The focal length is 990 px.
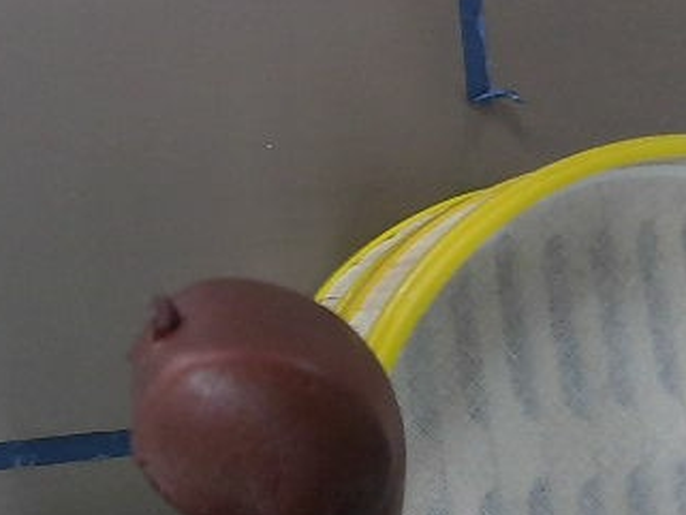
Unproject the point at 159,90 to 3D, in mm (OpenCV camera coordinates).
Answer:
(-73, -66, 387)

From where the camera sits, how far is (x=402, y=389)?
300 millimetres

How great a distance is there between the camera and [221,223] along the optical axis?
0.388m

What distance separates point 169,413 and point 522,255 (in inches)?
7.14

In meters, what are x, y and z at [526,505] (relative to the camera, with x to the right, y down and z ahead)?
(0.055, 0.075, 0.313)

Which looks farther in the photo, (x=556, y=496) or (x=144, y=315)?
(x=144, y=315)

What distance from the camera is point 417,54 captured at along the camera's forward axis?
16.14 inches

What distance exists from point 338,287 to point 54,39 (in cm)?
14.9

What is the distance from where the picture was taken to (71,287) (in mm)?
374

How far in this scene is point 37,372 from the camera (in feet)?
1.209

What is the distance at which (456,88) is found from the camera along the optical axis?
41.2 centimetres

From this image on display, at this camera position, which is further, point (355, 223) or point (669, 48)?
point (669, 48)

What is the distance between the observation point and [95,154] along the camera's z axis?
14.95 inches

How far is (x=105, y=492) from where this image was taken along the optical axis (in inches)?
14.58

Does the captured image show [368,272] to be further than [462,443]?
Yes

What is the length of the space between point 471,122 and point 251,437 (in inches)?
11.11

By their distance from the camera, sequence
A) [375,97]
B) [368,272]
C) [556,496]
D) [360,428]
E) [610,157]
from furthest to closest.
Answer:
[375,97] > [368,272] > [556,496] > [610,157] > [360,428]

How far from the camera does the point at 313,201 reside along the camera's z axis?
0.396 m

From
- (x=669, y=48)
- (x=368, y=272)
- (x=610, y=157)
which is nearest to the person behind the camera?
(x=610, y=157)

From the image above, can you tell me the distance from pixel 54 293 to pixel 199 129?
0.283 feet

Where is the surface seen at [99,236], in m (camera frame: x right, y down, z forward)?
(-0.095, -0.008, 0.377)

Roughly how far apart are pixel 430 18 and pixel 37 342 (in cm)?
20.5

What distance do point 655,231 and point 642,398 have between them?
0.052 meters
